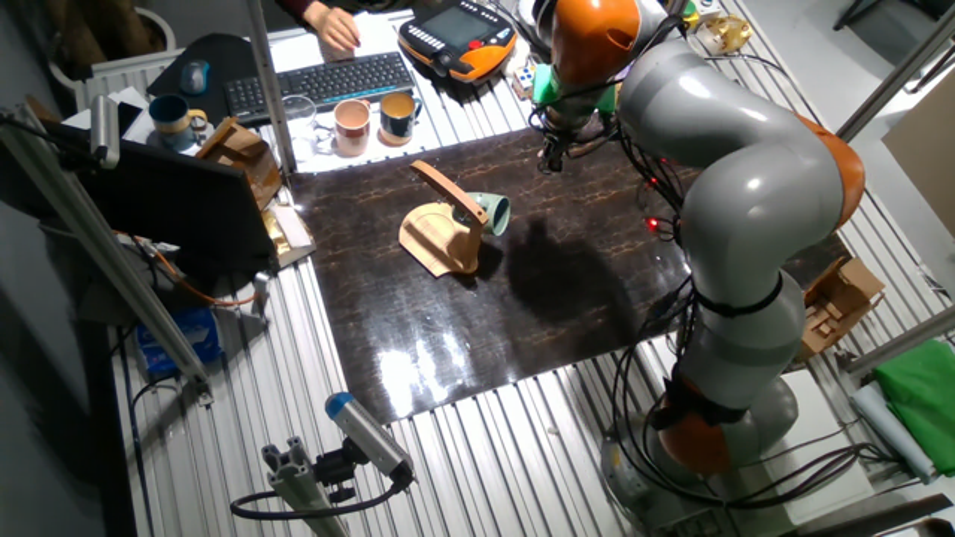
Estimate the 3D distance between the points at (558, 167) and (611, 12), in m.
0.348
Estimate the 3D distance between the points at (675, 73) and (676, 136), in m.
0.079
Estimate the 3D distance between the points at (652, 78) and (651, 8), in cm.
19.8
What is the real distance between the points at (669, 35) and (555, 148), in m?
0.318
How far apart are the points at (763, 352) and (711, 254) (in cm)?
18.2
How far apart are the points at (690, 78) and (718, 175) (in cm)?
15.8
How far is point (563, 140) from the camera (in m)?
1.210
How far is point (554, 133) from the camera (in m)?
1.200
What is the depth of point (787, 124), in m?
0.795
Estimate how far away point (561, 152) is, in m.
1.237
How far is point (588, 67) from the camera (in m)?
1.006
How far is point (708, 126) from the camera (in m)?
0.832
